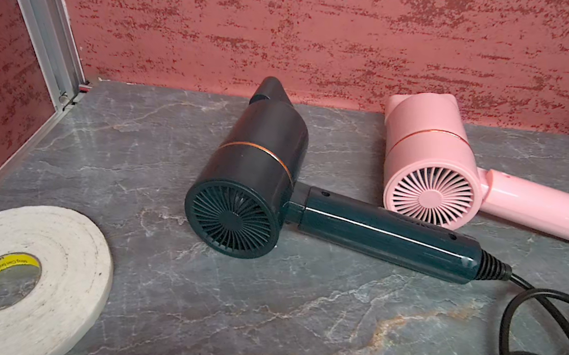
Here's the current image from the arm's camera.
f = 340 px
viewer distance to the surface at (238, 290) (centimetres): 22.6
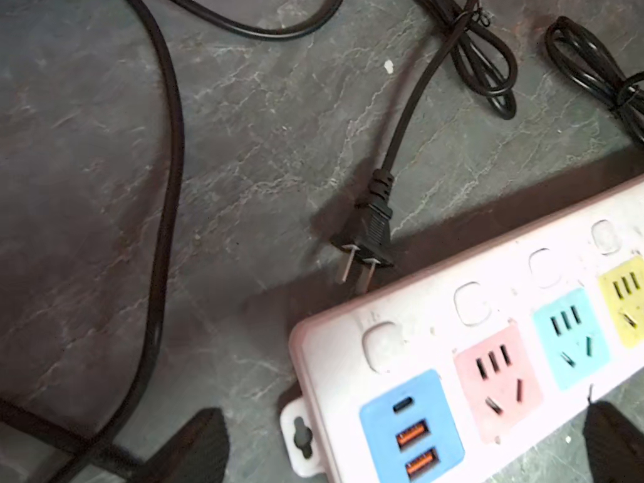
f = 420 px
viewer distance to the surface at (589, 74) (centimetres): 22.0
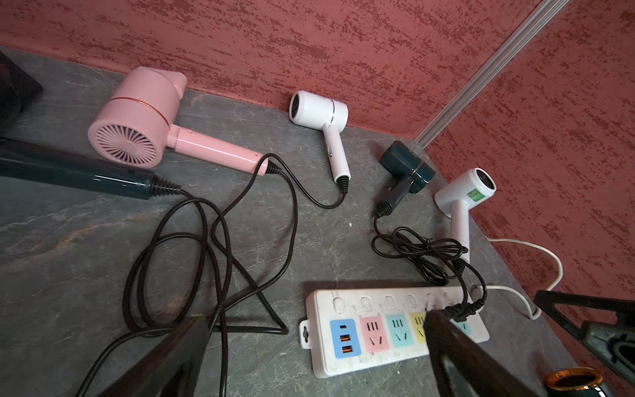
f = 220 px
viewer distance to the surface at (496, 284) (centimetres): 49.4
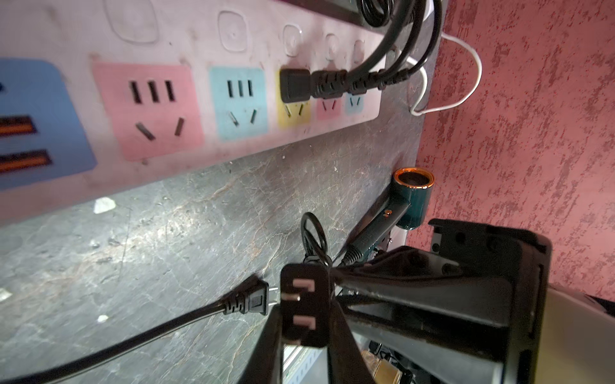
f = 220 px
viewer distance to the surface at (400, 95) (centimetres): 37.3
